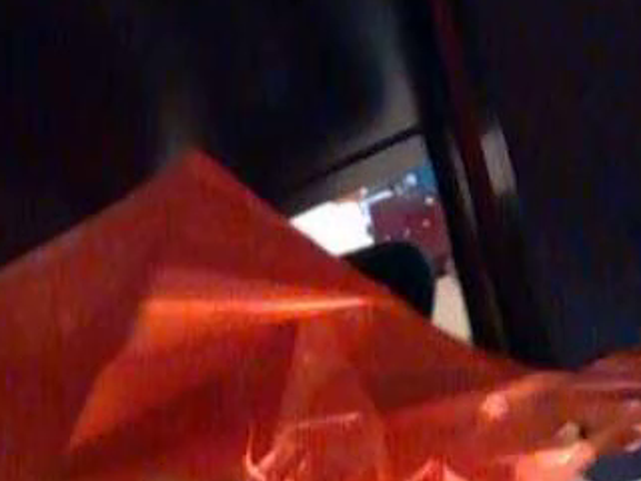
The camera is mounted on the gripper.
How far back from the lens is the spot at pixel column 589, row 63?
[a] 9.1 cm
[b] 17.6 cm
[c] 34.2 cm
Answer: [c]
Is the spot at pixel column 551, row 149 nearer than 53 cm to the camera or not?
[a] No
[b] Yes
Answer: [b]
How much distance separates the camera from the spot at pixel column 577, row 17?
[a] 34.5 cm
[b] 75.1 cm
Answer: [a]
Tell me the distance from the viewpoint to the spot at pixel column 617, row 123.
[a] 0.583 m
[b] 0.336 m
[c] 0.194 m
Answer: [b]
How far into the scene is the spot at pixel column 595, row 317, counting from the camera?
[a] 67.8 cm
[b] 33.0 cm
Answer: [b]
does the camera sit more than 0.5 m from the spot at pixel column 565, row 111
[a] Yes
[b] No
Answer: [b]
